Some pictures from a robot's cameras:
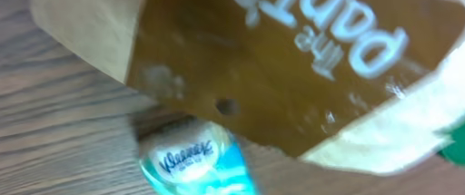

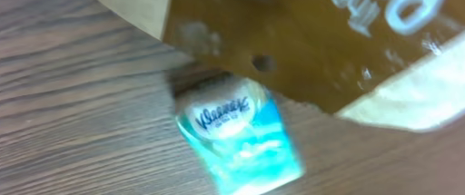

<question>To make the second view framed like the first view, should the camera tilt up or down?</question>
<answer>up</answer>
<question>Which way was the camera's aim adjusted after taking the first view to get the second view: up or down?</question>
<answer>down</answer>
